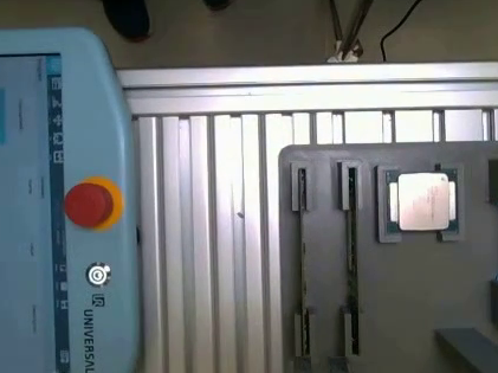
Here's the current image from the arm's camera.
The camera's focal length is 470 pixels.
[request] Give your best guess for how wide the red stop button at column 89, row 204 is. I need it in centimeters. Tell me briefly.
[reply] Around 3.0 centimetres, I'd say.
